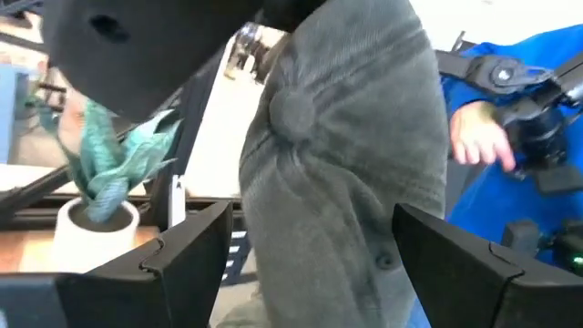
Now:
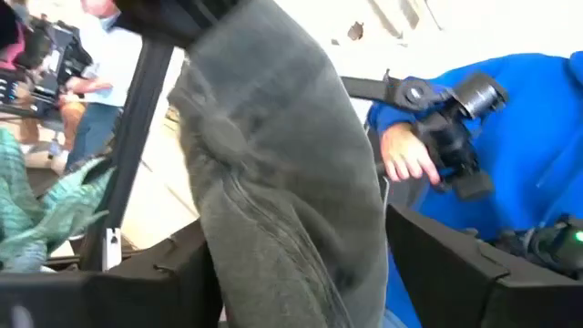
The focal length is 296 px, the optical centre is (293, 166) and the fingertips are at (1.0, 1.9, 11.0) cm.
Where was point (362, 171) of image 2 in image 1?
[434, 157]
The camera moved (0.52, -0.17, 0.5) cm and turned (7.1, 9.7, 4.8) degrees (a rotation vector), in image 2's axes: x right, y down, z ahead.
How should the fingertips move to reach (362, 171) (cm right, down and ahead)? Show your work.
In image 1: (434, 157)
Lens distortion: too large to triangulate
Depth ≈ 10.4 cm
Right of the camera = (x - centre x) · depth / focal length = (362 - 293) · 10.4 / 296 = 2.4 cm
Down from the camera = (y - centre y) · depth / focal length = (171 - 166) · 10.4 / 296 = 0.2 cm
From the fingertips = (right, down, depth) - fingertips = (2.4, 0.2, 10.4) - (1.0, 1.9, 11.0) = (1.4, -1.7, -0.6) cm
Between the fingers? maybe
